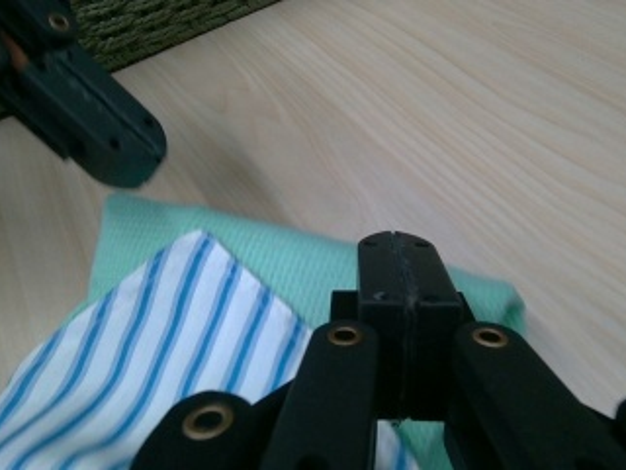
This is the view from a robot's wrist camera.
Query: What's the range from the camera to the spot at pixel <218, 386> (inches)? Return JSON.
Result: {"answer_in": 6.4}
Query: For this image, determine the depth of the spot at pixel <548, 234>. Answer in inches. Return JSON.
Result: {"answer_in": 7.0}
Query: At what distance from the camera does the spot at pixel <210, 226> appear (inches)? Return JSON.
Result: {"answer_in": 7.6}
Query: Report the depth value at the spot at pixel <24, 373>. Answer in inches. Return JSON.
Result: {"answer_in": 7.2}
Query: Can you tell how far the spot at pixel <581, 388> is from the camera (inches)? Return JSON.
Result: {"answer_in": 5.6}
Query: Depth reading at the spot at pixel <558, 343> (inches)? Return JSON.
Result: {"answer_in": 6.0}
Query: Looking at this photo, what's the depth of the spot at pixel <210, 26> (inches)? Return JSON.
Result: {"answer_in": 12.5}
